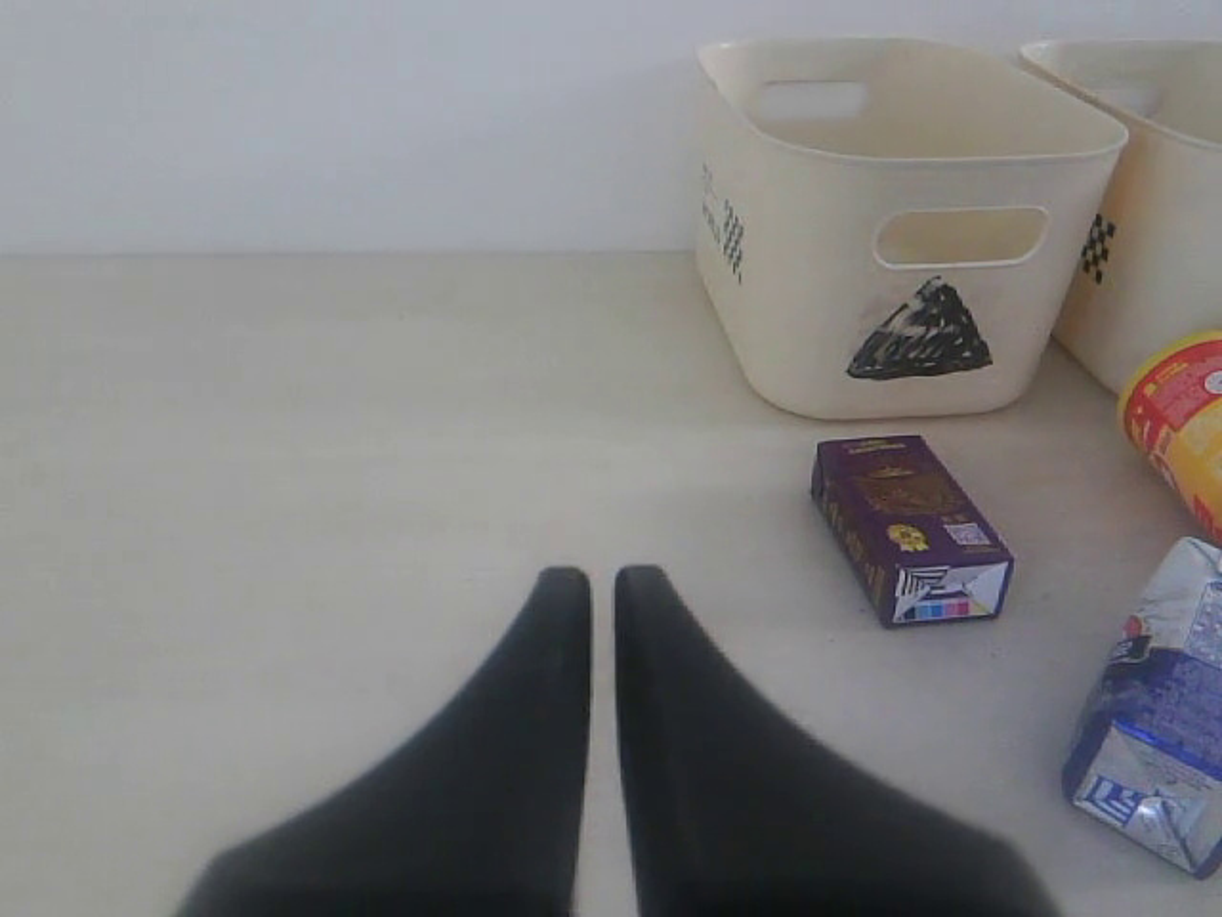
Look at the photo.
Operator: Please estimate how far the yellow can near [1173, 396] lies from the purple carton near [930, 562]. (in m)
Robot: About 0.172 m.
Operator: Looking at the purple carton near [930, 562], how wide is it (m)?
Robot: About 0.054 m.
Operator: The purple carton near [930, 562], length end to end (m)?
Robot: It's 0.093 m long.
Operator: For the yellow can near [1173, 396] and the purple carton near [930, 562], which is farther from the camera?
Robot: The yellow can, I'd say.
